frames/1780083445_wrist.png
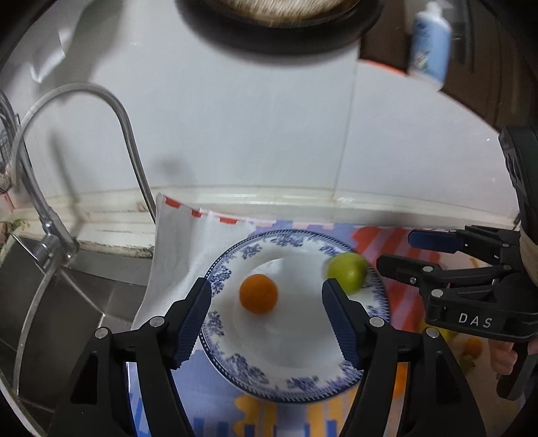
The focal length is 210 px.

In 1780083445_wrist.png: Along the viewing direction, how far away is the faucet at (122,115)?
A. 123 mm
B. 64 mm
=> A.
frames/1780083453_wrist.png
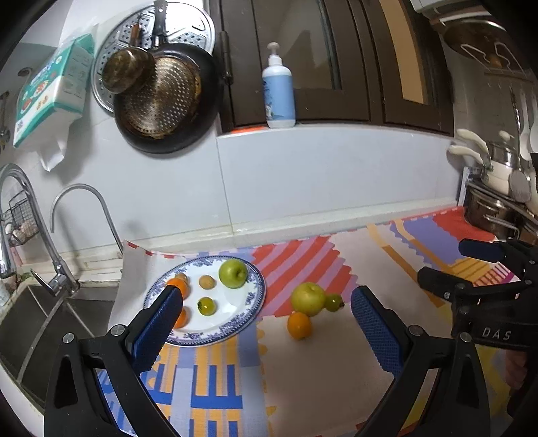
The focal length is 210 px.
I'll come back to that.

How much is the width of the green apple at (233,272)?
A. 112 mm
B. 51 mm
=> B.
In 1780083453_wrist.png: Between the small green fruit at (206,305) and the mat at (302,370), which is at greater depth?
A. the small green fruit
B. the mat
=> A.
